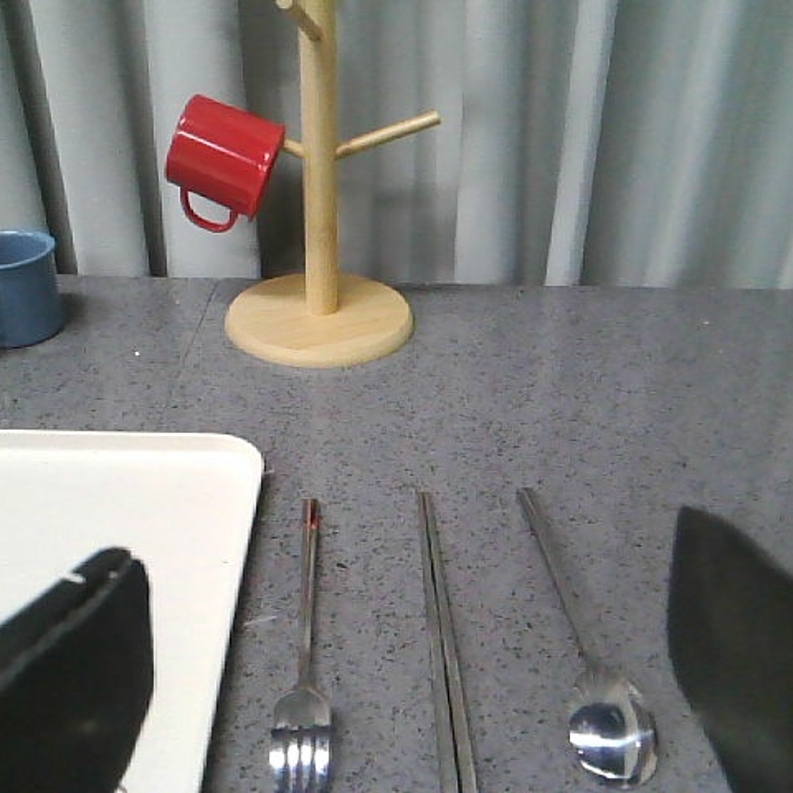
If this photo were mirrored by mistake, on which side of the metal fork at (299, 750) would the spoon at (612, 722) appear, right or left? left
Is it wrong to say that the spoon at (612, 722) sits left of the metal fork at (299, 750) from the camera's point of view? yes
